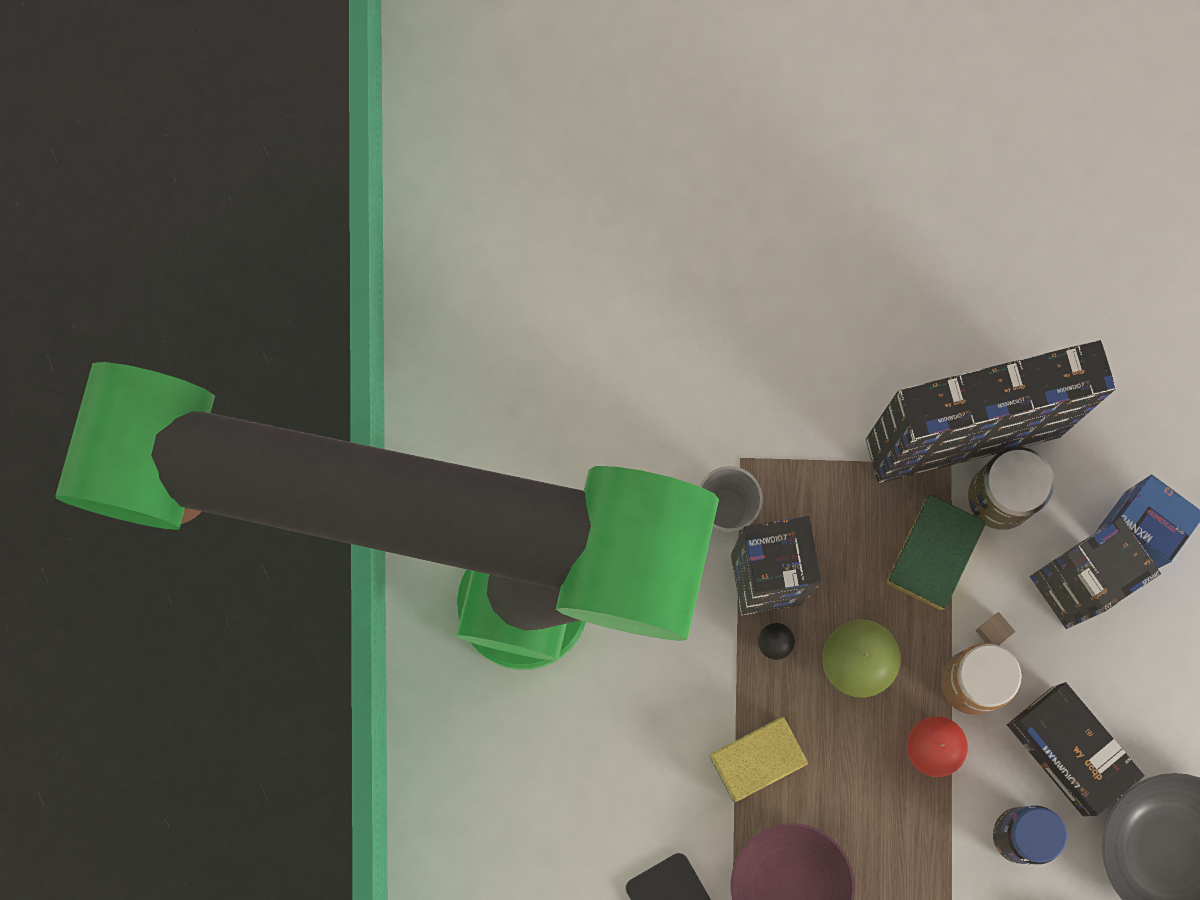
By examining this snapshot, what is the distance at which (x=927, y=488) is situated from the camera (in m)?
2.389

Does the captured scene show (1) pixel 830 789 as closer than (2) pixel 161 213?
Yes

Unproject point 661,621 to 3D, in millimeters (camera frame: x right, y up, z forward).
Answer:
(48, -134, 1696)

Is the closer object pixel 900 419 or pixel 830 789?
pixel 900 419

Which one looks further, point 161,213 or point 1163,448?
point 161,213

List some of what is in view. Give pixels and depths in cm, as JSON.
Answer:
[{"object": "cube", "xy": [995, 630], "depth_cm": 233.5}, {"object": "ball", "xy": [776, 641], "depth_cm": 231.9}]

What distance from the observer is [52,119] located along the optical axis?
11.320 feet

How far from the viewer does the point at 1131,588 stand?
7.159 ft

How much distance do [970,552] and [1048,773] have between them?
25.1 cm

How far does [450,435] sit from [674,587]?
2.435 feet

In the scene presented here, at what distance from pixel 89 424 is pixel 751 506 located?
0.802m

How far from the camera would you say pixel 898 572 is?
2.344 m

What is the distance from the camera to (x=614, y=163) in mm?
2457

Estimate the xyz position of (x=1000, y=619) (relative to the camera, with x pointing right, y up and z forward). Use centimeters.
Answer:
(43.2, -18.3, 233.7)

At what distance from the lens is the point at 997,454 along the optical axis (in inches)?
90.14

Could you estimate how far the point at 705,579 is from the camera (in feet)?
7.782

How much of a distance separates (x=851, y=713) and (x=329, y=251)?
1409mm

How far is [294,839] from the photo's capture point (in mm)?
3249
